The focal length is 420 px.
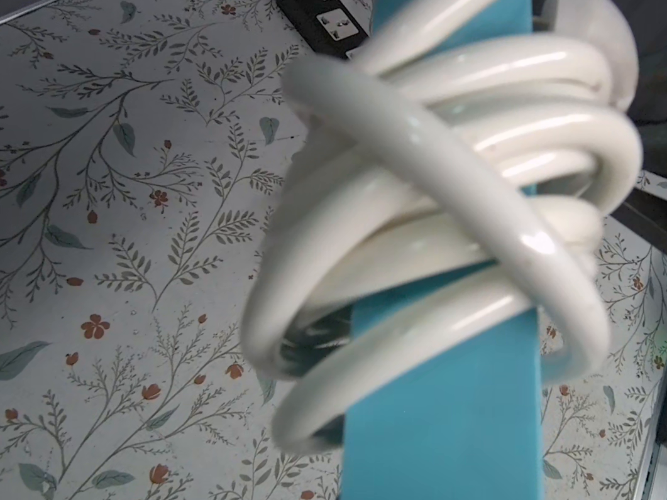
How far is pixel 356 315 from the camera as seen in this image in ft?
0.220

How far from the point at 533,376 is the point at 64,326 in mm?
366

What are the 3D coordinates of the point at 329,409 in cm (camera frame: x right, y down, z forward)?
(0.0, 2.2, 6.4)

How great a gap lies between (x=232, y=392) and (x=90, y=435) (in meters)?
0.088

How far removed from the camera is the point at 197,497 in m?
0.322

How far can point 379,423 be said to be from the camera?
6.3 cm

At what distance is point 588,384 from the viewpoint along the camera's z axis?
1.300ft

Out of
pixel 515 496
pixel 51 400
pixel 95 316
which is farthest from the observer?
pixel 95 316

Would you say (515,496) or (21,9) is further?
(21,9)

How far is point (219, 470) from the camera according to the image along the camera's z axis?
1.082ft

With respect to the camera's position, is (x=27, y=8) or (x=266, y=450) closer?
(x=266, y=450)

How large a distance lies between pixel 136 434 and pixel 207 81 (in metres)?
0.300

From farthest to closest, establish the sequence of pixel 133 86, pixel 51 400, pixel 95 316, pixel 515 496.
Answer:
pixel 133 86 → pixel 95 316 → pixel 51 400 → pixel 515 496

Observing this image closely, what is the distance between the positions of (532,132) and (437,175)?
1.8cm

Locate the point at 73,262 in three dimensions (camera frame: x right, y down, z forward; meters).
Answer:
(-0.185, 0.010, 0.371)

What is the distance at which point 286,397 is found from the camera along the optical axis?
70 mm

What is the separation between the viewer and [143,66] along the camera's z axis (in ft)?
1.468

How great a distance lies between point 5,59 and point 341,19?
0.292m

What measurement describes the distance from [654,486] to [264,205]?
469 mm

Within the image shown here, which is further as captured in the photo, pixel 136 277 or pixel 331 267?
pixel 136 277

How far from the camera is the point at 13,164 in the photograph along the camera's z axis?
39.3 centimetres

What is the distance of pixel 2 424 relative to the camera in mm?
327

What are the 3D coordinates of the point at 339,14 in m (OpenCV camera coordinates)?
(0.012, -0.242, 0.482)
